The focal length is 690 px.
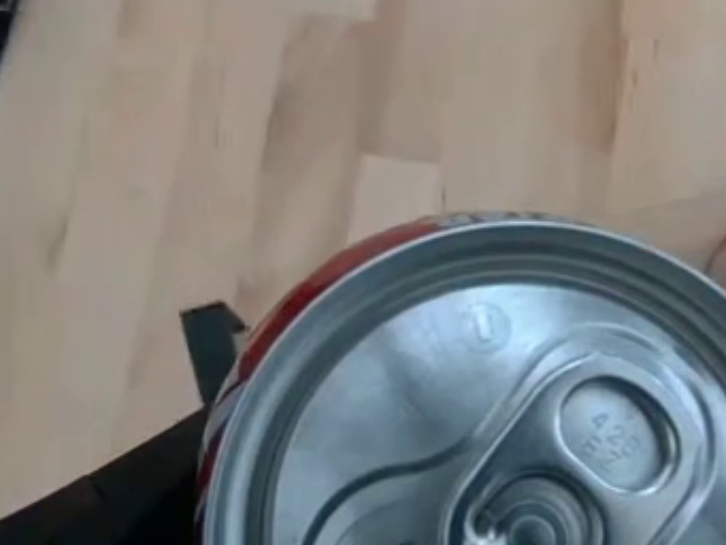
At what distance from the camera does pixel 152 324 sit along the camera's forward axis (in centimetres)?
35.2

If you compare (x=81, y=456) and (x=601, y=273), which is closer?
(x=601, y=273)

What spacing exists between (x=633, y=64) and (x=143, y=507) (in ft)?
1.251

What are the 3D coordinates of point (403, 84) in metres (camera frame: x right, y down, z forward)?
(0.023, -0.102, 0.379)

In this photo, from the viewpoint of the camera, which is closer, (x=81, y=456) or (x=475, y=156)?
(x=81, y=456)

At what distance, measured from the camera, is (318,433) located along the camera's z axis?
0.066 meters

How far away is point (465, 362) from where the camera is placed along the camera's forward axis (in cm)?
6.7

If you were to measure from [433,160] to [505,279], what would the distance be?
1.010 ft

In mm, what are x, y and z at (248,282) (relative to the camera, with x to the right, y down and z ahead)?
(-58, 5, 356)

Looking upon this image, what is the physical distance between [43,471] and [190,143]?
0.179 m

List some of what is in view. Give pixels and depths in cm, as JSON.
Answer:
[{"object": "red can", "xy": [522, 465], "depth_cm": 6.3}]

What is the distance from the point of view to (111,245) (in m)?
0.362

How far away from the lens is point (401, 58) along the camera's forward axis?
1.257 feet

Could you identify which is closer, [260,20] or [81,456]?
[81,456]

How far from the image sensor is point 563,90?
376 millimetres

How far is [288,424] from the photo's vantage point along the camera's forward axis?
6.6cm

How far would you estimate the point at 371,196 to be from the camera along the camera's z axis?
1.198 ft

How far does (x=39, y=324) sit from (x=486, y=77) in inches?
10.48
